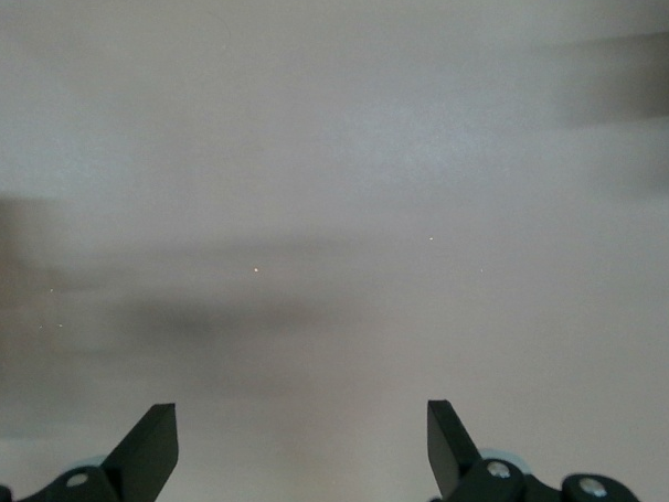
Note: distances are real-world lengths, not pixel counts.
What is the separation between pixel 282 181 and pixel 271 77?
135 millimetres

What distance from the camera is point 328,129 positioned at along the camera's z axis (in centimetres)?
56.6

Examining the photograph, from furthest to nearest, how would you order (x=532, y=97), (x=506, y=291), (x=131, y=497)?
(x=506, y=291), (x=532, y=97), (x=131, y=497)

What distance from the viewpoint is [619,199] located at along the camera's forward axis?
0.555 metres

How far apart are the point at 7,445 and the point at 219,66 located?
67.7 centimetres

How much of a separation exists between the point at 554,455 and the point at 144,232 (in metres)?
0.673

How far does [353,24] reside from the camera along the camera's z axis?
1.783 ft

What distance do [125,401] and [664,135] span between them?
0.834 meters

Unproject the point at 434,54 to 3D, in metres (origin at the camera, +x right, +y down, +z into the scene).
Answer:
(0.127, -0.250, 0.544)

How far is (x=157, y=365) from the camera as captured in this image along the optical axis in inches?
24.90

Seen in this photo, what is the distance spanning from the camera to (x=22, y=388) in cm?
65.3

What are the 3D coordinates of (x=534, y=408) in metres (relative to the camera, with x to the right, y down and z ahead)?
(0.286, 0.226, 0.606)

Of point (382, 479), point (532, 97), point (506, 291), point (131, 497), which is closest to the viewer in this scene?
point (131, 497)

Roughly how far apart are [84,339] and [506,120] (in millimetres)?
674

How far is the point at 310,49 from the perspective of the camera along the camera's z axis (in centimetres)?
55.1

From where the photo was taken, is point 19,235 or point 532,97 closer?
point 532,97

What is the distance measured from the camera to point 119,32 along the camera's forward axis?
56.2 centimetres

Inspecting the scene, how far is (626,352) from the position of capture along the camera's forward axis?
1.921ft

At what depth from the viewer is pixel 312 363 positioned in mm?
616

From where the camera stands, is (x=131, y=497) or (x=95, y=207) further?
(x=95, y=207)

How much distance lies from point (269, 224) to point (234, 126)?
13.9 centimetres

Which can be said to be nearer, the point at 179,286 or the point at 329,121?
the point at 329,121

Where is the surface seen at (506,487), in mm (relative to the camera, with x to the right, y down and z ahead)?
(40, 55, 98)
